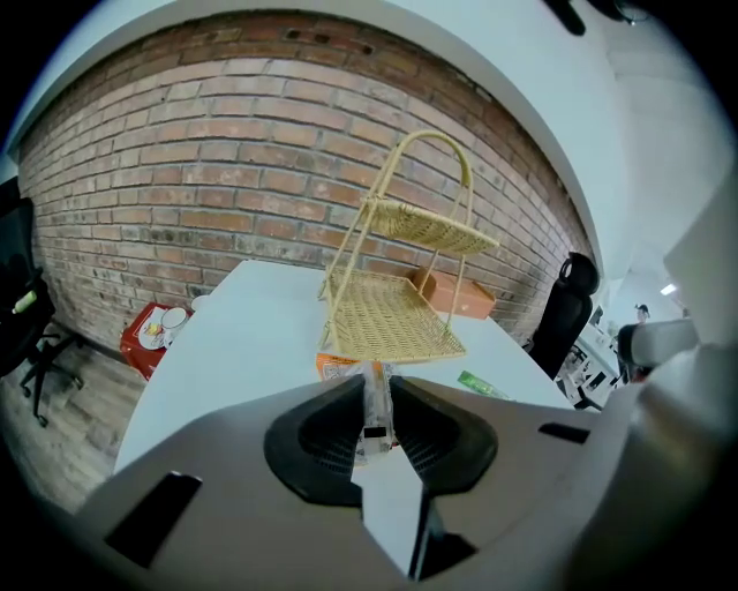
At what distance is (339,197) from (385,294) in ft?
0.902

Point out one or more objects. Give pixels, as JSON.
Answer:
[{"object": "packet", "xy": [371, 399]}]

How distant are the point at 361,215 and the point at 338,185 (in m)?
0.215

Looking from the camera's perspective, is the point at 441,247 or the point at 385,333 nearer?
the point at 441,247

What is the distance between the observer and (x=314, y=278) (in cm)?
44.2

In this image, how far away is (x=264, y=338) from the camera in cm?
23.5

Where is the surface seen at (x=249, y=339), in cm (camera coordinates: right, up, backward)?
(-18.1, -6.7, -22.2)

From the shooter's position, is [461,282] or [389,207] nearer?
[389,207]

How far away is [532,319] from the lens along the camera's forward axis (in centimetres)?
106.5

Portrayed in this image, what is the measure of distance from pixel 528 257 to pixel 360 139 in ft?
3.030

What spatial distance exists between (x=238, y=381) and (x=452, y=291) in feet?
1.629

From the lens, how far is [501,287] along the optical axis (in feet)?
2.461

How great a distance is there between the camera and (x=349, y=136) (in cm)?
33.3

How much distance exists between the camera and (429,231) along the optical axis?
6.86 inches

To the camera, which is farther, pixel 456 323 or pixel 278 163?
pixel 456 323

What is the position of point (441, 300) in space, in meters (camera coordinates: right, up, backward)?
(0.193, -0.017, -0.466)

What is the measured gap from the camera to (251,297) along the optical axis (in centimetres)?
30.1

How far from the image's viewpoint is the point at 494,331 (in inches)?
18.48
